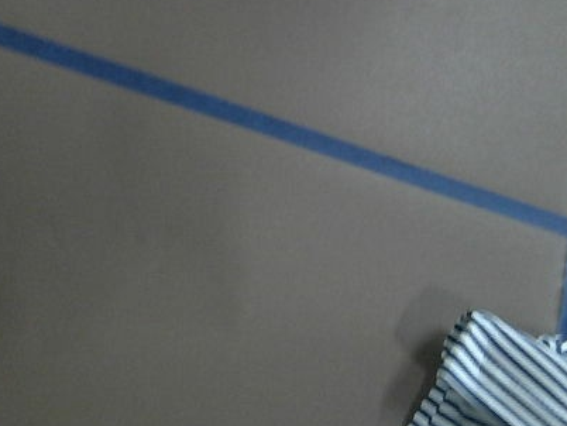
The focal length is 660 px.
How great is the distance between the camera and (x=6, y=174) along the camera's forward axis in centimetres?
26.6

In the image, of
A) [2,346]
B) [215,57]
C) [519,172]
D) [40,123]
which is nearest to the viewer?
[2,346]

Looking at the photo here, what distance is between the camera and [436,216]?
0.305 m

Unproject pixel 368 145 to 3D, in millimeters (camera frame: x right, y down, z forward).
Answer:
(40, -31, 304)

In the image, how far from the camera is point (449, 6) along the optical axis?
33.1 centimetres

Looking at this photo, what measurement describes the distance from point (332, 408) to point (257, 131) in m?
0.124

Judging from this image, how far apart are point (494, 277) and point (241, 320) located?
12.1cm

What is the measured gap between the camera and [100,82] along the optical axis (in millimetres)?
282

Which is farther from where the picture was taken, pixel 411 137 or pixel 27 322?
pixel 411 137

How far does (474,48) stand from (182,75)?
0.147 metres

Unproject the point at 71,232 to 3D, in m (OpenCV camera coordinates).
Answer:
(-0.086, 0.008, 0.267)

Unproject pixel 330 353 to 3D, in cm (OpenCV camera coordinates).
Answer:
(2.0, 6.0, 28.1)

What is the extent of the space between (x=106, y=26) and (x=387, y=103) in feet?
0.432

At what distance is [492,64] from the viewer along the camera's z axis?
32.9 centimetres

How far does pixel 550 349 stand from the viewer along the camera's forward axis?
299mm

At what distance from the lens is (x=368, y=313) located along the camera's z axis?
0.288m

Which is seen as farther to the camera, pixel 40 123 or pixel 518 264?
pixel 518 264

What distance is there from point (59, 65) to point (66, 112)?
0.068 ft

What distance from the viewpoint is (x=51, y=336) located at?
257 millimetres

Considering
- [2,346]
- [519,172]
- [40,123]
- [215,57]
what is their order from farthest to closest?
[519,172] → [215,57] → [40,123] → [2,346]

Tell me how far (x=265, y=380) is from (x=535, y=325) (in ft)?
0.429

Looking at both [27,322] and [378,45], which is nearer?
[27,322]

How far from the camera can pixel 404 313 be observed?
0.958 ft
